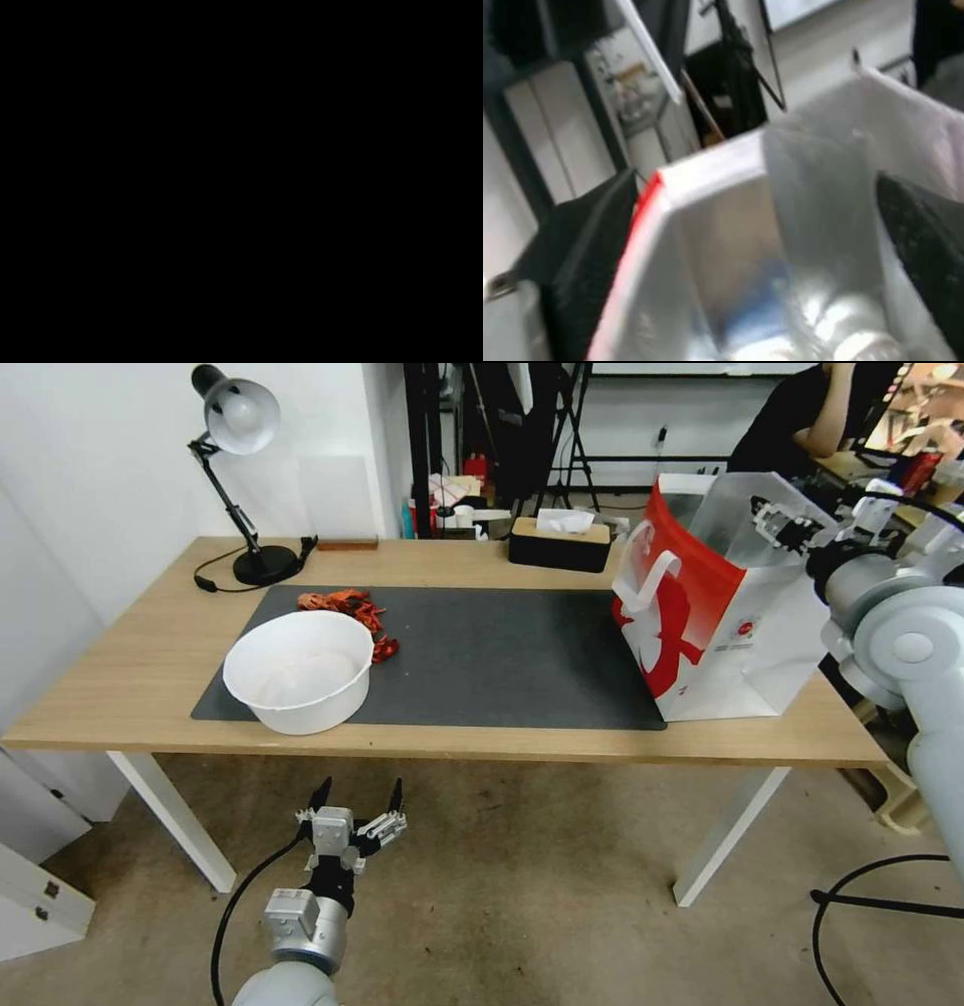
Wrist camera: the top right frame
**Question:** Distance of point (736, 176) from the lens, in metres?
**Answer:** around 0.328 metres

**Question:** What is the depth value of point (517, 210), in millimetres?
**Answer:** around 856 millimetres

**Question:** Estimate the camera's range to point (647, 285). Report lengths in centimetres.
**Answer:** around 27.0 centimetres

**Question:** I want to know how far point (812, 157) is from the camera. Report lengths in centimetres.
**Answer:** around 33.0 centimetres

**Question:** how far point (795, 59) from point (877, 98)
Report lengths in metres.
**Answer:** around 2.430 metres

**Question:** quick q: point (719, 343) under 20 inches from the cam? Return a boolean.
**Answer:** true

